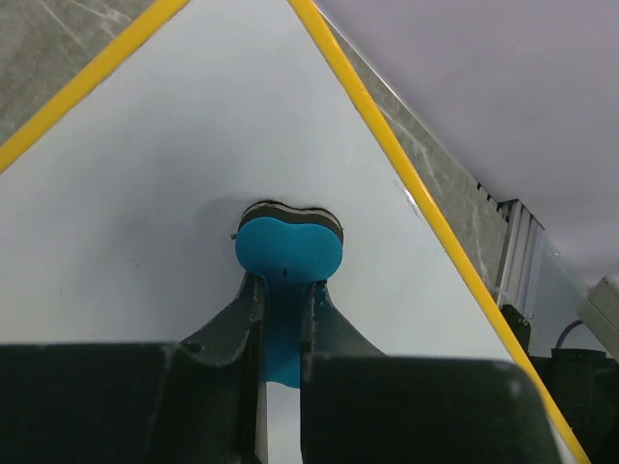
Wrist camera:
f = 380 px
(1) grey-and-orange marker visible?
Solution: Nope.
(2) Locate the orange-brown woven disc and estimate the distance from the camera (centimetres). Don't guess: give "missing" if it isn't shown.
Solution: missing
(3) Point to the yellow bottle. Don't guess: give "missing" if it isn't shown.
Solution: missing
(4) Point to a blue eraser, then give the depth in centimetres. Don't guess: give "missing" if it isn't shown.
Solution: <287, 253>, 12 cm
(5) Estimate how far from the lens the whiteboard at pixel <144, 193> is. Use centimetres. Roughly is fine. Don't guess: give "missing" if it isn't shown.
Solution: Approximately 13 cm.
